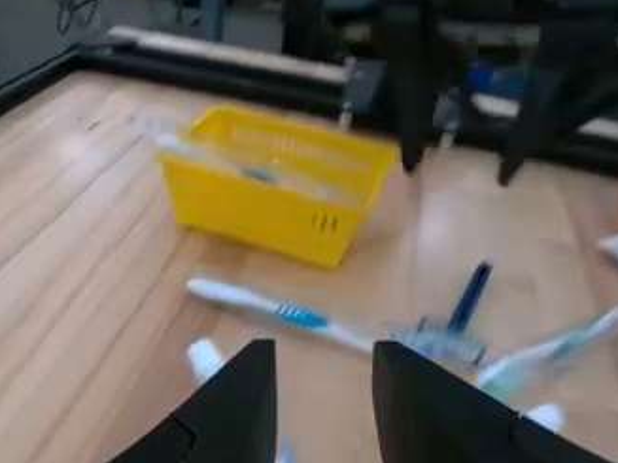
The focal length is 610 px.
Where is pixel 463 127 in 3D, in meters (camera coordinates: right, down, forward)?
(0.159, -0.107, 0.651)

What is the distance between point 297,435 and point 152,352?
0.307 feet

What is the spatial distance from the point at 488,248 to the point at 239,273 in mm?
204

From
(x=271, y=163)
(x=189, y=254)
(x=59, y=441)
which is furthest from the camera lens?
(x=271, y=163)

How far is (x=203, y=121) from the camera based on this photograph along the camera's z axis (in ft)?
1.547

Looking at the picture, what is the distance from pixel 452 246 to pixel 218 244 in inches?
7.13

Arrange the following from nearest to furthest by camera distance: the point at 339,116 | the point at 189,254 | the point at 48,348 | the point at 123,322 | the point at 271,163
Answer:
1. the point at 48,348
2. the point at 123,322
3. the point at 189,254
4. the point at 271,163
5. the point at 339,116

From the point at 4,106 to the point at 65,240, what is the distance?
0.228 m

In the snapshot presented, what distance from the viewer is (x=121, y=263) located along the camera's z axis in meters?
0.394

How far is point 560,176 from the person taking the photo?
627 mm

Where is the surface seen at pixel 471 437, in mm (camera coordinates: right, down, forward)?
(18, 23, 69)

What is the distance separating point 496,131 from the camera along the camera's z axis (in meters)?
0.649

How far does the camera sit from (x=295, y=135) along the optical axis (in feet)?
1.622

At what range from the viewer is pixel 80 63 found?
0.675 m

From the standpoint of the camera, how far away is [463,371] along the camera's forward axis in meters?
0.360

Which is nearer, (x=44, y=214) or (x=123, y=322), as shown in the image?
(x=123, y=322)

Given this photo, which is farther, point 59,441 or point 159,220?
point 159,220

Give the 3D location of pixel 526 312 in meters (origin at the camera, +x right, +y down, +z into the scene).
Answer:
(0.146, 0.055, 0.421)

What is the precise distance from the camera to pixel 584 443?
0.328m

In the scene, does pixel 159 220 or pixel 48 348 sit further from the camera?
pixel 159 220

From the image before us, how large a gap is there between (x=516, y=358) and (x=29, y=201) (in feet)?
1.156

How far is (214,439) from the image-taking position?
2.69 inches
